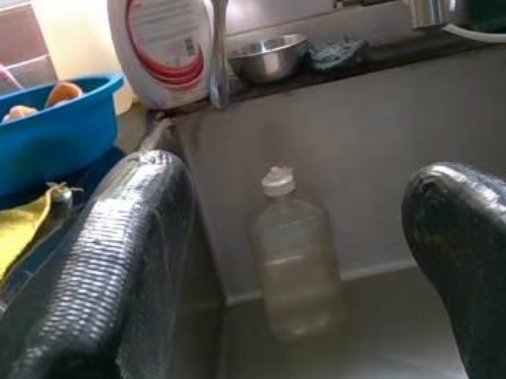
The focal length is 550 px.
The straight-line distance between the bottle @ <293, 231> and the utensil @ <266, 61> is 0.164 m.
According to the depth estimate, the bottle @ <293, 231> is 0.511 m from the camera.
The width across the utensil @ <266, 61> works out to 0.074 m.
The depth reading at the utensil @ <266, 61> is 0.528 m.
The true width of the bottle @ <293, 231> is 0.075 m.
